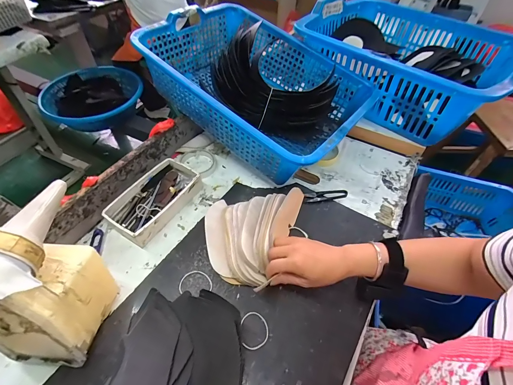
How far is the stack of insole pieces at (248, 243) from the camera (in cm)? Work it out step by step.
Opposite edges: (254, 196), (254, 286)
Actual span: about 16.6 cm
Apparent span = 286 - 196 = 90 px
Focal length: about 270 px
Distance = focal length * actual span / apparent span = 270 * 16.6 / 90 = 49.8 cm
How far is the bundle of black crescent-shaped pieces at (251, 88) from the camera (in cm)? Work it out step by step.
Opposite edges: (222, 51), (325, 117)
Actual span: about 27.8 cm
Apparent span = sqrt((325 - 222)^2 + (117 - 51)^2) = 122 px
Distance = focal length * actual span / apparent span = 270 * 27.8 / 122 = 61.5 cm
